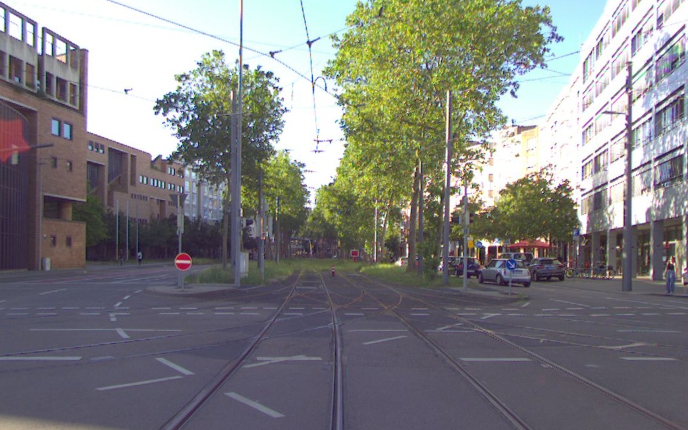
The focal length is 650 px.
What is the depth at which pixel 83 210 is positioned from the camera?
7227cm

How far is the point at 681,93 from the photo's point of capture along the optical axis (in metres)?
40.4

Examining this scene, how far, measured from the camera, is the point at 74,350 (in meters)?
9.29

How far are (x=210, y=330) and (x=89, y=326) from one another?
2.40 meters

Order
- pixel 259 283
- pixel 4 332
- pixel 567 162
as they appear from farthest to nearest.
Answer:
pixel 567 162 → pixel 259 283 → pixel 4 332

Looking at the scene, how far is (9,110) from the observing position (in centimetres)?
4536

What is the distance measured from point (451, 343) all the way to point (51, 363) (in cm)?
656

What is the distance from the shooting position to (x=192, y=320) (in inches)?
545

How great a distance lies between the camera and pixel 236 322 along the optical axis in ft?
45.3

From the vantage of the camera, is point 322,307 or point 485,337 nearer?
point 485,337

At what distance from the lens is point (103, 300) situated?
736 inches

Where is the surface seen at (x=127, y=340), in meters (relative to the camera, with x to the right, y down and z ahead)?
(-3.65, 2.02, 10.58)

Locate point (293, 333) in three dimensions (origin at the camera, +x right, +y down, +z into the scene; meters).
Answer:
(-0.95, 2.11, 11.93)

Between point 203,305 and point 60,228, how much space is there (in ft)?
141

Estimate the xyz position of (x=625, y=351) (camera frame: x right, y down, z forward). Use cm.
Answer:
(443, 211, 1081)

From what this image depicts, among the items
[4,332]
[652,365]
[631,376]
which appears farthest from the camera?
[4,332]

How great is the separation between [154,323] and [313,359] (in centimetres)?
505

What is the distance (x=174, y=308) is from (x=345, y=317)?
14.6ft

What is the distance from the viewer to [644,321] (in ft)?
52.2

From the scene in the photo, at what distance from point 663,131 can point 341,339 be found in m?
38.1

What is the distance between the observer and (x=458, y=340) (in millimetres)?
11758

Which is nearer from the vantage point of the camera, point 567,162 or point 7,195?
point 7,195

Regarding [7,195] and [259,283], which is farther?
[7,195]
